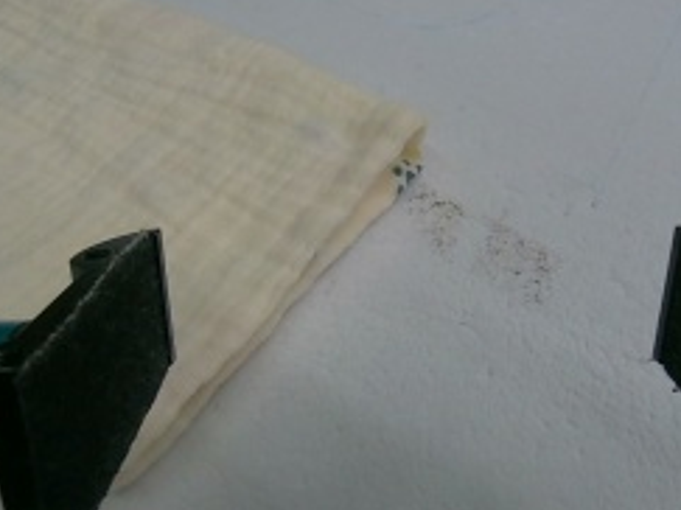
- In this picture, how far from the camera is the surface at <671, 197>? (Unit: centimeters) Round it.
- 19 cm.
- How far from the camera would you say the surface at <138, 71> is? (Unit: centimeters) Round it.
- 22 cm.
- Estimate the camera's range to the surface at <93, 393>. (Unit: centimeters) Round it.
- 8 cm.
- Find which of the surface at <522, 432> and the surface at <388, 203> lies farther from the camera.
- The surface at <388, 203>.
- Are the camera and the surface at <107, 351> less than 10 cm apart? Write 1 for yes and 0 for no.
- 1
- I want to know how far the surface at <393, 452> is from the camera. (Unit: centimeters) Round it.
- 14 cm.
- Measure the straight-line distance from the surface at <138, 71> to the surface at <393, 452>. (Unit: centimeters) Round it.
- 16 cm.
